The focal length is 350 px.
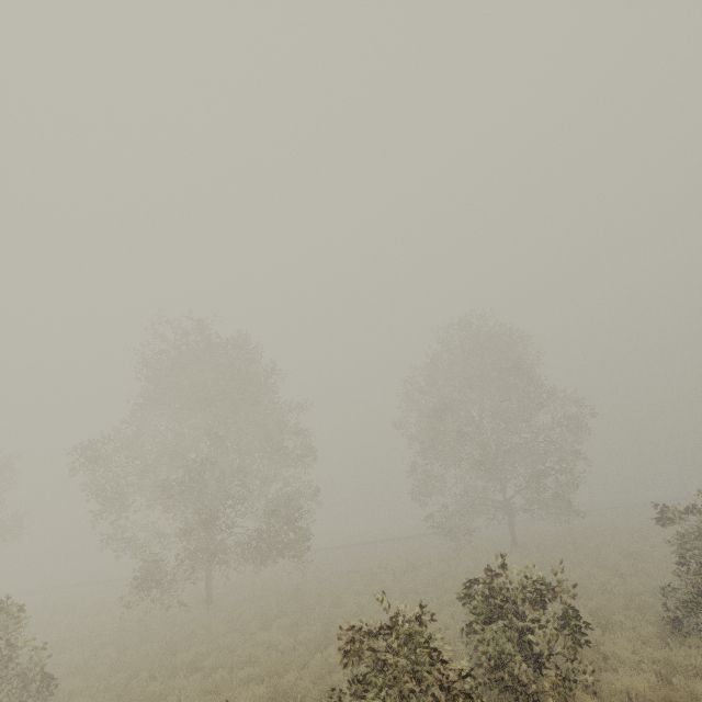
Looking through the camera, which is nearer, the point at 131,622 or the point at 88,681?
the point at 88,681

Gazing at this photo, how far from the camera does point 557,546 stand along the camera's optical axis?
2366 cm

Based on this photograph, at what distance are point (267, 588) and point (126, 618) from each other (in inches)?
319

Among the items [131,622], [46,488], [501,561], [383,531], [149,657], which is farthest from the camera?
[46,488]

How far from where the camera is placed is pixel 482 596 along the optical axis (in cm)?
835

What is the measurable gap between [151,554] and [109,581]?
2313 centimetres

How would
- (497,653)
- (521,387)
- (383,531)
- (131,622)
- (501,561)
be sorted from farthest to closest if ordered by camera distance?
1. (383,531)
2. (521,387)
3. (131,622)
4. (501,561)
5. (497,653)

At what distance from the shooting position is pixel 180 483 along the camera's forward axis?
60.3 ft

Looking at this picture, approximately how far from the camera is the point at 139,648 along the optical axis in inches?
592

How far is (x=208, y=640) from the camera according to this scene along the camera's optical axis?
14.7m

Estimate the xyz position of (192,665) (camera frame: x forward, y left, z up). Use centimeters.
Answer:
(1223, 552, -1095)

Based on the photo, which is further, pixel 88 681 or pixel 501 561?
pixel 88 681

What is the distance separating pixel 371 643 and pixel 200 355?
22792 mm

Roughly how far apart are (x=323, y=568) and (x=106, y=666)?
18.5 m

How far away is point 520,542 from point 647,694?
24036mm

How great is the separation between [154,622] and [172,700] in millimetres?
11659

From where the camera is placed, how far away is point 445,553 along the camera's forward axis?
28281 mm

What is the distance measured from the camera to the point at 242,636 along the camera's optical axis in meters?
14.2

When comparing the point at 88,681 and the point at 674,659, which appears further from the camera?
the point at 88,681

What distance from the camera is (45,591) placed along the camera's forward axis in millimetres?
33594
